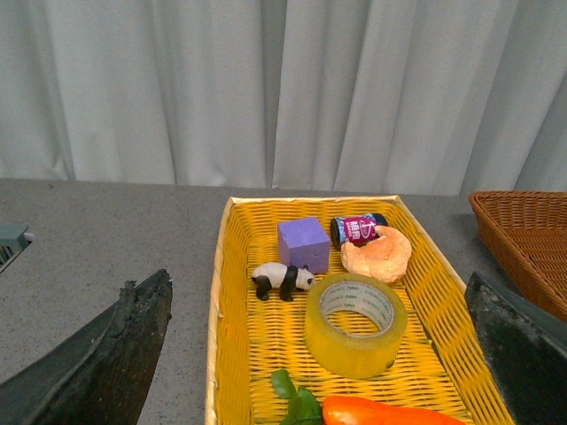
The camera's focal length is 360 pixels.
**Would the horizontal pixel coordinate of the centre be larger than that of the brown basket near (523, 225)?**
No.

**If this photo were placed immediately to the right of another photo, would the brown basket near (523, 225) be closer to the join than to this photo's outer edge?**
No.

